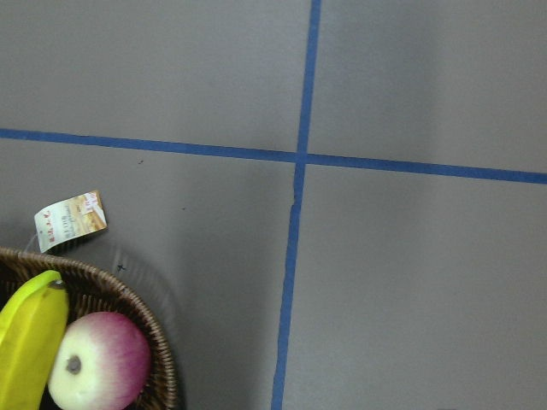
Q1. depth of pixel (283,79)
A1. 39.0 cm

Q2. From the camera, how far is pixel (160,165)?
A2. 39.5 cm

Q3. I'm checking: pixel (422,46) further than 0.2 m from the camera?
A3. Yes

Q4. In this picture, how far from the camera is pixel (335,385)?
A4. 36.2 cm

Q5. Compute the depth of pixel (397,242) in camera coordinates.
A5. 36.7 cm

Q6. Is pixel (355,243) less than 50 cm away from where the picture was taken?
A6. Yes

